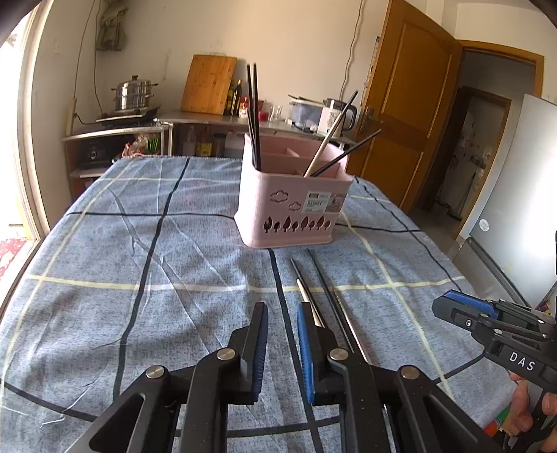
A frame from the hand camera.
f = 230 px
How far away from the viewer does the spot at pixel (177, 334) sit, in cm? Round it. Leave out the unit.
19
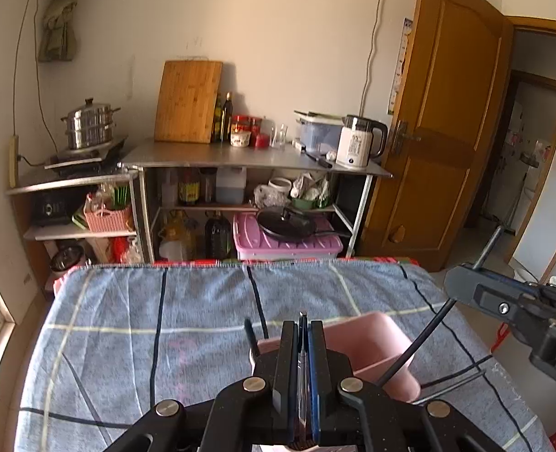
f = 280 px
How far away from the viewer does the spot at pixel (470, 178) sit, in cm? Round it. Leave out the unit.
147
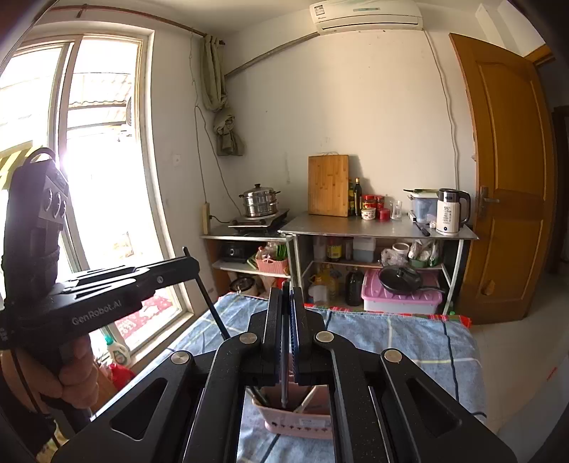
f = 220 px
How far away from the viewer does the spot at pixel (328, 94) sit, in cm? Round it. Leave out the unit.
134
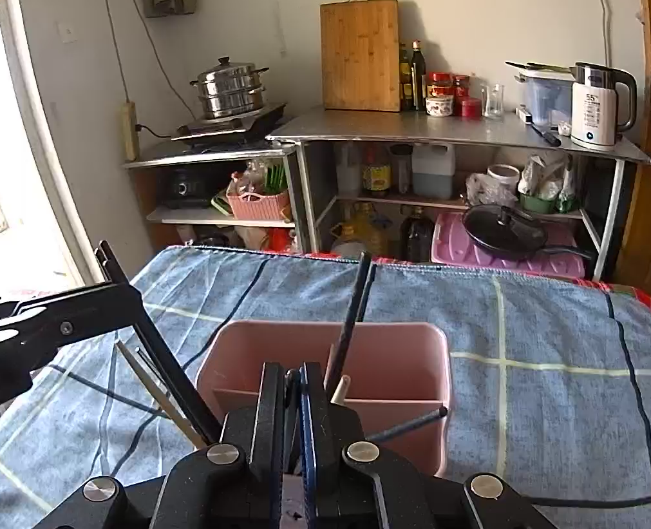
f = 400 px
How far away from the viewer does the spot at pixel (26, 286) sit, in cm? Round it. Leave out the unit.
205
